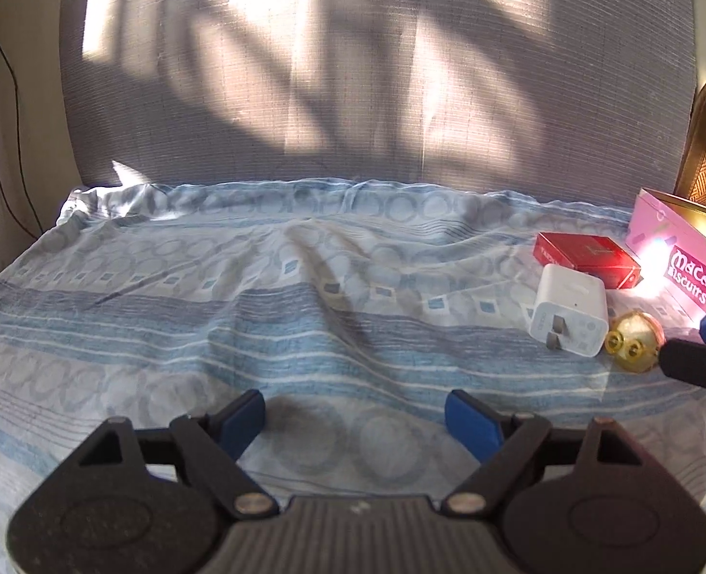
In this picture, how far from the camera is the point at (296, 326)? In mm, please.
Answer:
187 millimetres
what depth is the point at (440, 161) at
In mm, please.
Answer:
352 millimetres
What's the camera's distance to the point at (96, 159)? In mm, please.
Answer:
346 millimetres
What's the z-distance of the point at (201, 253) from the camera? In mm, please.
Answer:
279 millimetres
